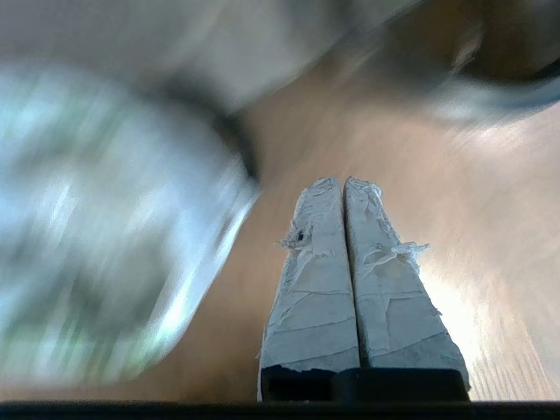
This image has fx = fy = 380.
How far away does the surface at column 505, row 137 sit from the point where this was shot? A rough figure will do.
About 558 millimetres from the camera.
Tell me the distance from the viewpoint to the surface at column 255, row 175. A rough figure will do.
Approximately 579 millimetres.
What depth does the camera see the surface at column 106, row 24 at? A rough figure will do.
About 554 millimetres.
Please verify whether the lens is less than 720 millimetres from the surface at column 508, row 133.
Yes.
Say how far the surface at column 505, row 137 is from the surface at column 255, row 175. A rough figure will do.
Best guess: 395 millimetres.
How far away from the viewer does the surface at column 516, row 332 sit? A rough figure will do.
It's 618 millimetres away.
